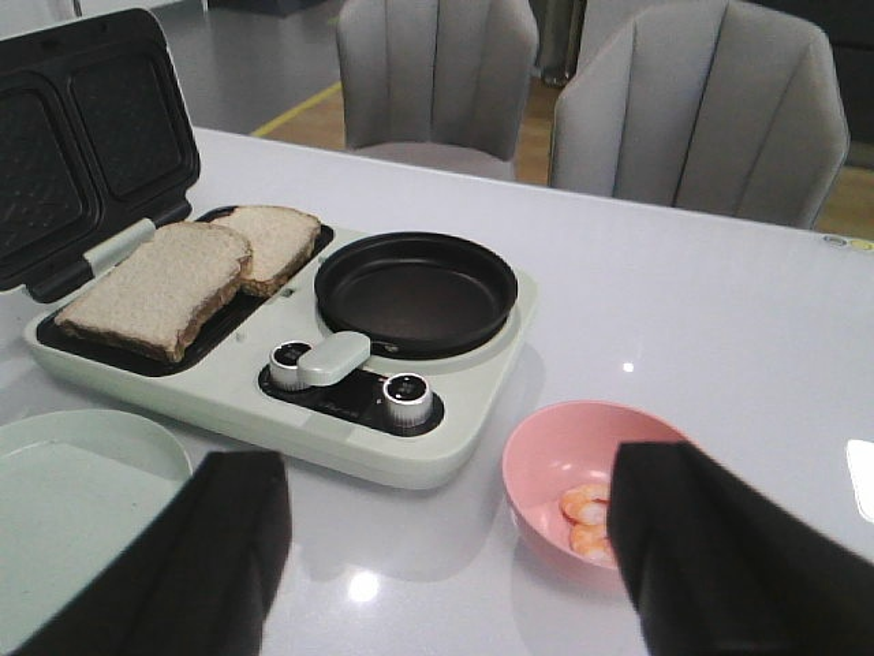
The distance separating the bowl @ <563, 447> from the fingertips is 34.8 cm.
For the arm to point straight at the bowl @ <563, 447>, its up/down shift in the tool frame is 17.1 cm down.
